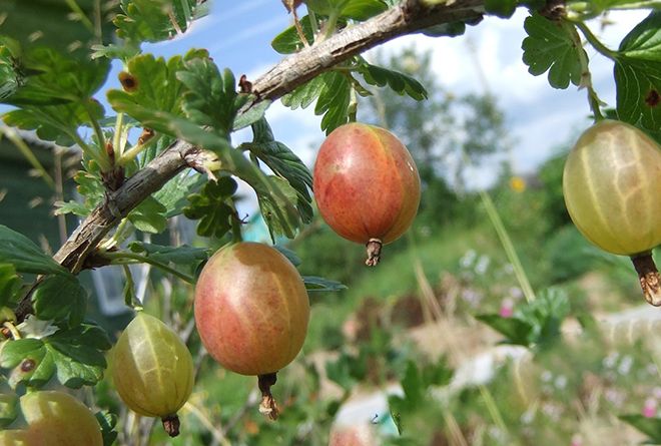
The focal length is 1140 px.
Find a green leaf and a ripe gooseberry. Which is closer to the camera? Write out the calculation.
Green leaf: at (284, 166), depth ≈ 20.0 cm
Ripe gooseberry: at (252, 312), depth ≈ 17.9 cm
Depths: 17.9 < 20.0
Closer: ripe gooseberry
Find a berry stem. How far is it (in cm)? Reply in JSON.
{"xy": [267, 396], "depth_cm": 18.4}
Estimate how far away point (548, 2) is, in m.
0.18
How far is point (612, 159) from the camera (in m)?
0.19
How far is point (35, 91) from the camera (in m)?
0.18
